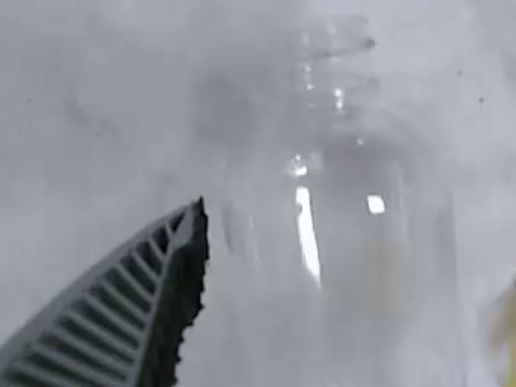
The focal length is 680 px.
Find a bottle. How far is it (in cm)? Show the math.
Position in the image: (342, 240)
Edge pixels: (242, 262), (454, 243)
Size in pixels = √((454 − 242)² + (262 − 243)²) = 213 px
True size ≈ 4.7 cm
Depth = focal length × true size / size in pixels = 680 × 4.7 / 213 = 15.0 cm
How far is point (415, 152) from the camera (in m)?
0.144
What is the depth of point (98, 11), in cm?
13.9
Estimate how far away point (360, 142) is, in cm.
14.4
